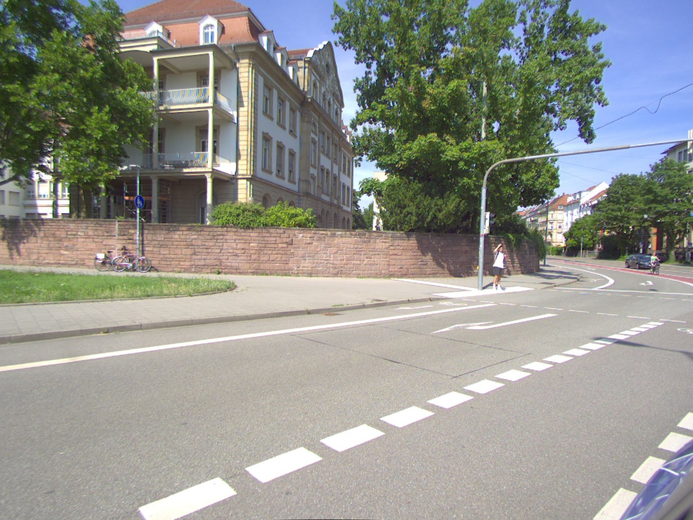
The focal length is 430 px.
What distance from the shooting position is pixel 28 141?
20.2 m

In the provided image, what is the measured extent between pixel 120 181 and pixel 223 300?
2806cm

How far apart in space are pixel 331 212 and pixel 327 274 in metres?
31.9

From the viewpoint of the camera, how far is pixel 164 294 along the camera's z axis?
37.1 ft

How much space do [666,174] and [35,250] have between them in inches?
3087

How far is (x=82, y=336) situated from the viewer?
7.27m

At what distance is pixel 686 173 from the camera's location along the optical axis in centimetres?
6490

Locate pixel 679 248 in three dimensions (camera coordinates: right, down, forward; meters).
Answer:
(49.18, -1.65, 65.72)

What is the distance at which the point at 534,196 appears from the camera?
4007cm

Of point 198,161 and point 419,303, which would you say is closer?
point 419,303

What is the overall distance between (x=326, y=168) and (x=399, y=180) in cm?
2825

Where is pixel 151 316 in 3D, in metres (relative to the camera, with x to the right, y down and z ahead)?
(-4.03, 1.12, 8.73)

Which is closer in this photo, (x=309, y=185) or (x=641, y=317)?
(x=641, y=317)

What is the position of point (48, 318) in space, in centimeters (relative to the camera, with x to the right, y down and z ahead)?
(-566, 106, 796)

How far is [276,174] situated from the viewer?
36.6 metres

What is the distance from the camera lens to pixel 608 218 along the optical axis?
79642 mm

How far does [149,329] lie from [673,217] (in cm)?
7414

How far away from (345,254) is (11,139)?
56.2 feet

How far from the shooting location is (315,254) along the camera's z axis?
20.5 m

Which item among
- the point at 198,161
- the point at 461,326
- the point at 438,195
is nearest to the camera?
the point at 461,326

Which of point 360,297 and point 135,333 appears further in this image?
point 360,297

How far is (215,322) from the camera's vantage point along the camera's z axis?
29.6 feet

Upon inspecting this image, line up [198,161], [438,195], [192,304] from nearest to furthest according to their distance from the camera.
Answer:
[192,304]
[438,195]
[198,161]
